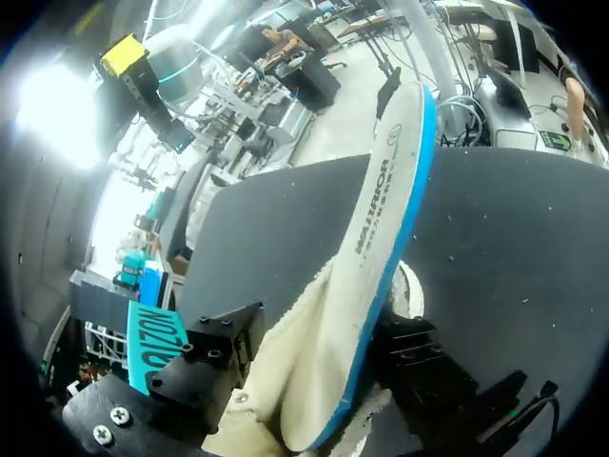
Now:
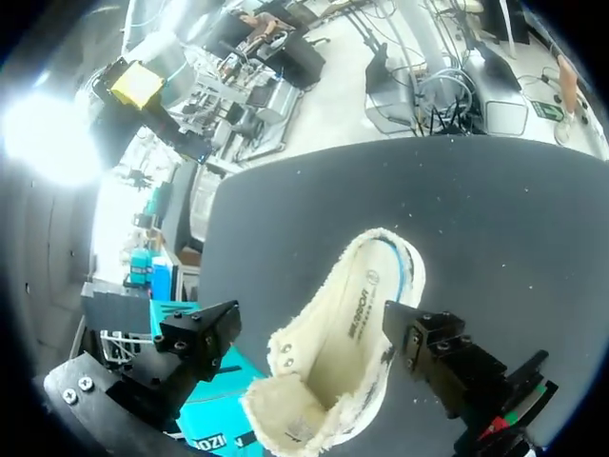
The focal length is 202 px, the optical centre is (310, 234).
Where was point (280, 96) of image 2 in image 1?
[292, 116]
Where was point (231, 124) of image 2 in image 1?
[242, 139]
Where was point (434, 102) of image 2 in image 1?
[444, 130]
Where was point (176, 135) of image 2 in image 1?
[165, 124]
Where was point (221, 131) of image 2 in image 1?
[231, 146]
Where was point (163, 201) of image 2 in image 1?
[165, 206]
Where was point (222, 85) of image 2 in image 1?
[237, 98]
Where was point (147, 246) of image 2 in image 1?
[145, 249]
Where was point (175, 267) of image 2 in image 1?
[165, 273]
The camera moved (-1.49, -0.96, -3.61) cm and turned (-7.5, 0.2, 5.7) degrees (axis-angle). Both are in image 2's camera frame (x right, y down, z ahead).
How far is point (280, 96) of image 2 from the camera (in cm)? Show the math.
Same point in image 1: (292, 116)
Lens distortion: too large to triangulate
Depth by eye ≈ 151.5 cm
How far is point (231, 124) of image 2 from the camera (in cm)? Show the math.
Same point in image 1: (242, 139)
Lens distortion: too large to triangulate
Depth by eye ≈ 183.3 cm
